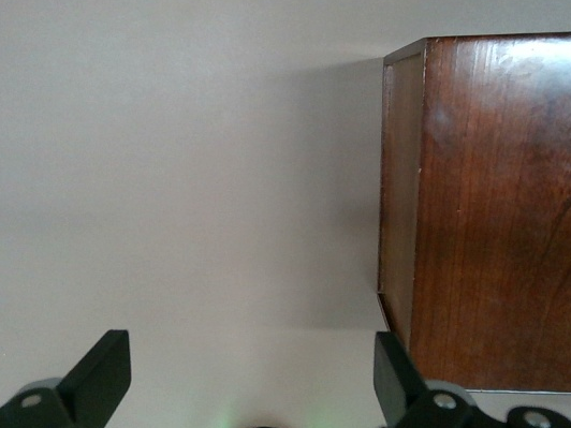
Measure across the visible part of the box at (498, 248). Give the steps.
Actual size ≈ 33.8 cm
Endpoints: (498, 35), (498, 387)
Size in pixels = 387 - 35 = 352 px
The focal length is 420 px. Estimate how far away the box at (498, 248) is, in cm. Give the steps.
Distance from the camera = focal length * actual size / size in pixels = 420 * 33.8 / 352 = 40.3 cm
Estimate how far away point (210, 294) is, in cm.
65.7
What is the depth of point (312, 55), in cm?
55.8
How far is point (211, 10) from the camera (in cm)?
55.5
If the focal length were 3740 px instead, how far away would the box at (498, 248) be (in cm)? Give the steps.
Distance from the camera = focal length * actual size / size in pixels = 3740 * 33.8 / 352 = 359.1 cm
